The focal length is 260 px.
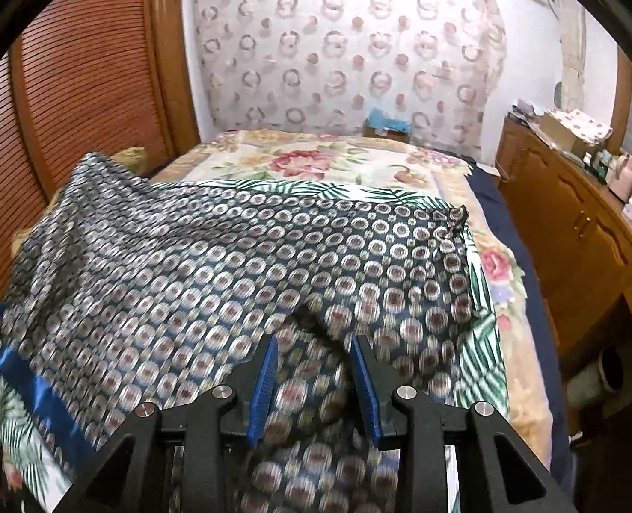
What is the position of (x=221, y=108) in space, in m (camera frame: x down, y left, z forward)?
(-1.283, 0.795, 1.917)

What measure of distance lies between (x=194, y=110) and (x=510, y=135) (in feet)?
7.974

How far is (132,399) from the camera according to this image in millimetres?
155

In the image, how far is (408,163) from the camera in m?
1.088

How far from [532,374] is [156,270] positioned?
71.4 cm

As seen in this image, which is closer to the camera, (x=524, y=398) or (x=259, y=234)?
(x=259, y=234)

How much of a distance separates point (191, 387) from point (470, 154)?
215.8 cm

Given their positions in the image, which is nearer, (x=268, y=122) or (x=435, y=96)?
(x=435, y=96)

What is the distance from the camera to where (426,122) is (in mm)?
1639

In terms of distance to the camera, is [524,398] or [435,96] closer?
[524,398]

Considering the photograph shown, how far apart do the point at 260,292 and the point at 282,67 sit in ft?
6.596

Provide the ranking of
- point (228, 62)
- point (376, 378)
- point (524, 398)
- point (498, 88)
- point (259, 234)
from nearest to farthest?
point (376, 378) → point (259, 234) → point (524, 398) → point (498, 88) → point (228, 62)

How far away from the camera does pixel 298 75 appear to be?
64.47 inches

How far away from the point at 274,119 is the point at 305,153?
1040 mm

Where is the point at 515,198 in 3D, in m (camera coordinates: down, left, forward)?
(-0.397, -1.262, 1.305)

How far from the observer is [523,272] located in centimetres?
62.4

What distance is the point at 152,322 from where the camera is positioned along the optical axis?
21.7 cm

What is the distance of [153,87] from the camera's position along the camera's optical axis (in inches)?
36.65

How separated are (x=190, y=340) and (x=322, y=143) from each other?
121.3cm

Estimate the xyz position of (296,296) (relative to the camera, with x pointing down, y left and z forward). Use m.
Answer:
(0.035, 0.018, 0.236)

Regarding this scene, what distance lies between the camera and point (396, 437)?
0.061 meters

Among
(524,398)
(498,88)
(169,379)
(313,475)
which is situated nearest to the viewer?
(313,475)
